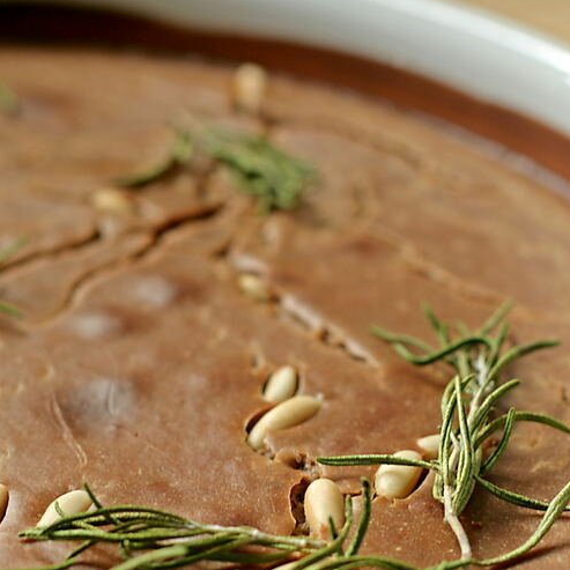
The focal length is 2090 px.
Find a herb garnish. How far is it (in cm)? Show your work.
Pixel: (256, 550)
Edges: (21, 533), (461, 565)
Size in pixels = sqrt((461 - 21)**2 + (565 - 533)**2) = 441 px
True size ~ 7.3 cm
Depth = focal length * true size / size in pixels = 2090 * 7.3 / 441 = 34.6 cm
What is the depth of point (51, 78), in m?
0.527
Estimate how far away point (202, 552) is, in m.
0.346
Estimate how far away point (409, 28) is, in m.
0.505
